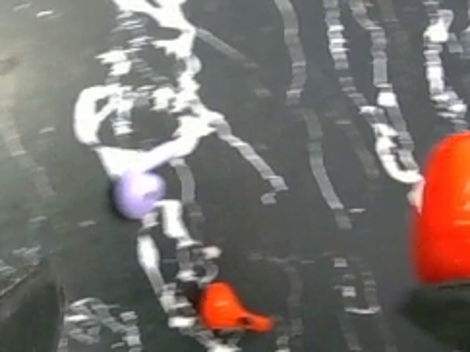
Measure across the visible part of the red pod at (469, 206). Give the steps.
Actual size ≈ 3.8 cm
Edge pixels: (469, 132), (469, 277)
Size in pixels = 277 − 132 = 145 px
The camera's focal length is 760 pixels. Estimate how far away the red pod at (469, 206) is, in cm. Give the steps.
Depth = focal length × actual size ÷ size in pixels = 760 × 3.8 ÷ 145 = 19.9 cm
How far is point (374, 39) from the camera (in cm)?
35.5
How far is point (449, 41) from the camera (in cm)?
39.2
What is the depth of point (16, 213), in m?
0.239
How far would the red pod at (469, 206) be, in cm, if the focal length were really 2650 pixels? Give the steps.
Depth = focal length × actual size ÷ size in pixels = 2650 × 3.8 ÷ 145 = 69.4 cm
